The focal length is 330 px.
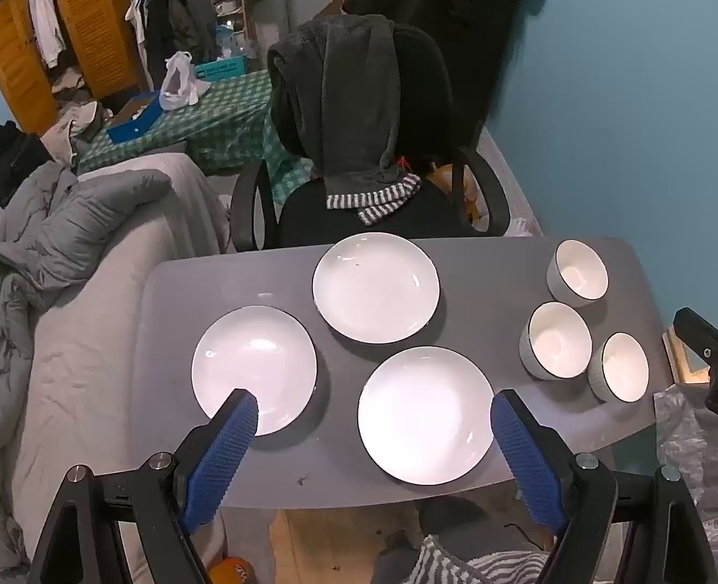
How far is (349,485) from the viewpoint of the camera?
1.148 feet

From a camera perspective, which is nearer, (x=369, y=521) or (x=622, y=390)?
(x=622, y=390)

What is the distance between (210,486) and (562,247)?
531 millimetres

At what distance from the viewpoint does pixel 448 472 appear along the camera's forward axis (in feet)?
1.069

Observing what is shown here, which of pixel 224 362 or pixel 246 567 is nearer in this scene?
pixel 224 362

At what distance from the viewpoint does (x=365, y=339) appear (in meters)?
0.407

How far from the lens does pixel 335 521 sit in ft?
2.519

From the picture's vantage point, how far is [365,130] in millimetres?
676

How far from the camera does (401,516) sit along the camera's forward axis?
29.86 inches

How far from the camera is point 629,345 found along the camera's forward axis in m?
0.364

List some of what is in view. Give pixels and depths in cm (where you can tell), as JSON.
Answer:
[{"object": "teal wall", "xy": [644, 100]}, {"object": "black office chair", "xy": [427, 91], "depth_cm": 61.4}, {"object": "grey table", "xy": [483, 272], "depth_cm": 48.2}]

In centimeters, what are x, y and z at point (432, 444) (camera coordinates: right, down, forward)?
(8.5, 18.0, 35.7)

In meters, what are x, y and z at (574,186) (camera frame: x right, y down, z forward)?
(0.518, -0.260, 0.653)

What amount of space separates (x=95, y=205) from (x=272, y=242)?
0.587 m

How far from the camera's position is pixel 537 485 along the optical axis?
6.6cm

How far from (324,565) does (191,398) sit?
729 mm

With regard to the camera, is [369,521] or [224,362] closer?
[224,362]

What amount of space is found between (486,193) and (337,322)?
41.2 cm
